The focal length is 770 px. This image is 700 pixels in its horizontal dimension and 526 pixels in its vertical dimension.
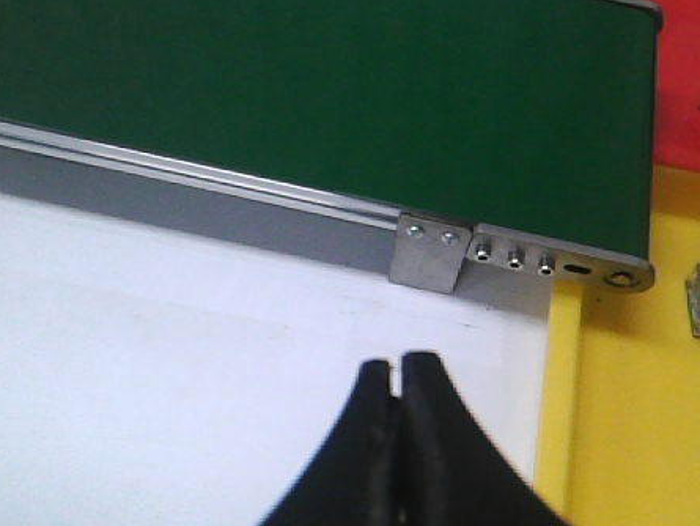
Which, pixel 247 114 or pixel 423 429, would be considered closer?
pixel 423 429

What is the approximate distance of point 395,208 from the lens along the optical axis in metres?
0.34

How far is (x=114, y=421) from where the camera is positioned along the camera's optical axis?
36.3 cm

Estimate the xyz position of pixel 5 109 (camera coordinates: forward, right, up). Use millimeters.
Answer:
(348, -151, 68)

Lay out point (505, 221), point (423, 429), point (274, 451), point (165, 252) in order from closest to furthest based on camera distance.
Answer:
point (423, 429) < point (505, 221) < point (274, 451) < point (165, 252)

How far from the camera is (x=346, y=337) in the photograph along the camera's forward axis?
1.258ft

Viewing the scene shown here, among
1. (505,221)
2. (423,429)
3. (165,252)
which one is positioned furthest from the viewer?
(165,252)

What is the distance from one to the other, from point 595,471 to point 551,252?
0.344 feet

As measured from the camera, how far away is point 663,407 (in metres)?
0.37

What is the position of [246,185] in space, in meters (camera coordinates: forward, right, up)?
(0.342, -0.046, 0.034)

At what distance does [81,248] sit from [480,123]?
209 millimetres

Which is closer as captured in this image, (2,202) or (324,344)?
(324,344)

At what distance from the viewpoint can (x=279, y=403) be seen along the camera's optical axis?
36.8 cm

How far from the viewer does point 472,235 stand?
0.34 meters

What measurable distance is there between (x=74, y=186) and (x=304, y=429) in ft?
0.58

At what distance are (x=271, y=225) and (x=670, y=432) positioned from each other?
22.0 cm

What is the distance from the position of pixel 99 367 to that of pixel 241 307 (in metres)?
0.07

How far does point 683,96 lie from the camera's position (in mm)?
451

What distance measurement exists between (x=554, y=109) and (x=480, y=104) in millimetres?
36

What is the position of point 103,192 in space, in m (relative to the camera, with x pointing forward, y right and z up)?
(0.414, -0.129, 0.037)

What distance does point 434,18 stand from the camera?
382 mm

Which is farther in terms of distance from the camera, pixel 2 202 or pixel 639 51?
pixel 2 202

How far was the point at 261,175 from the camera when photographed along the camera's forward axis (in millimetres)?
340
